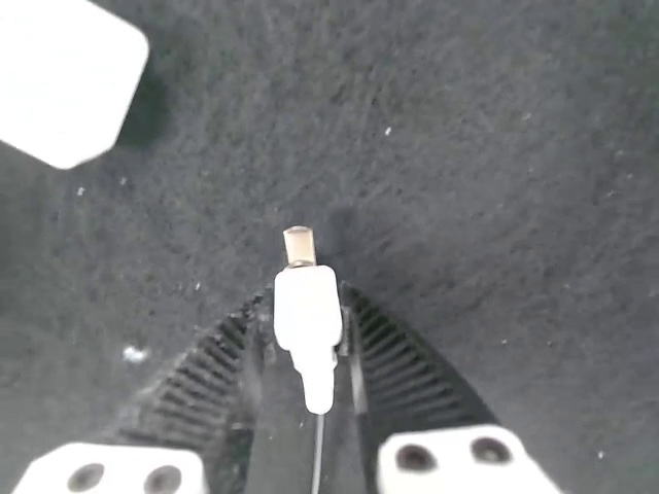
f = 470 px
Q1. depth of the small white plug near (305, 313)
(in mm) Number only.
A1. 109

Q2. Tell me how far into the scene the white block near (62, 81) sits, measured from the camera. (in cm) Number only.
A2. 8.8

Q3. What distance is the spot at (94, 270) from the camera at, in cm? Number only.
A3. 12.7

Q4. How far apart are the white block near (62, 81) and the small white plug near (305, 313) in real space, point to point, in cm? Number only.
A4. 6.8

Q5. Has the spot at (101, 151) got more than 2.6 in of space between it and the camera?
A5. yes

